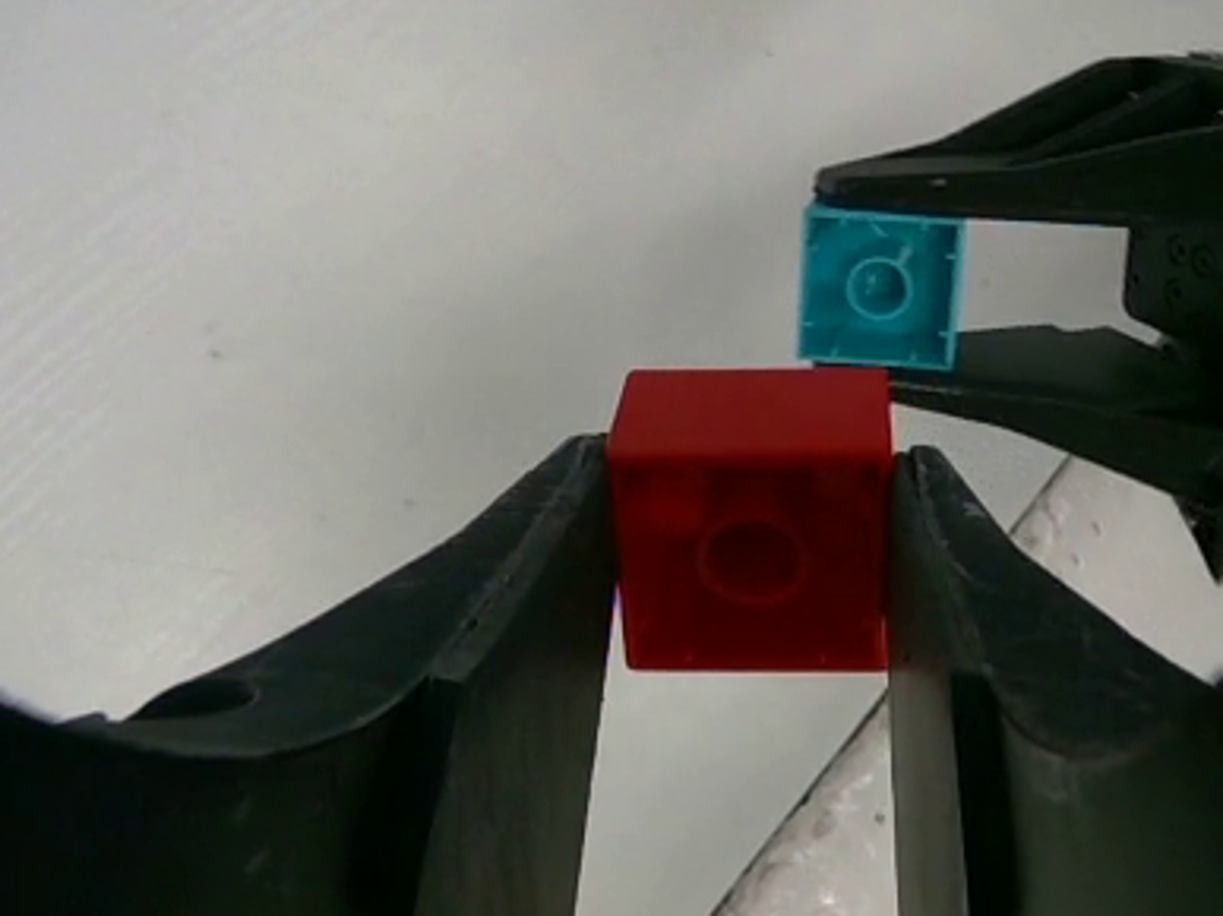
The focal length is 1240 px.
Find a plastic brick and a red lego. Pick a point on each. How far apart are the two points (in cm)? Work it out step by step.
Plastic brick: at (880, 279), depth ≈ 24.3 cm
Red lego: at (747, 475), depth ≈ 13.5 cm
Offset across the image ≈ 3.4 cm
Depth offset = 24.3 - 13.5 = 10.8 cm
Straight-line distance = √(offset across the image² + depth offset²) = √(3.4² + 10.8²) = 11.3 cm
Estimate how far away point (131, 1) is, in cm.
29.6
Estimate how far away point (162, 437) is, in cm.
31.1
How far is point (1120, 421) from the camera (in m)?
0.236
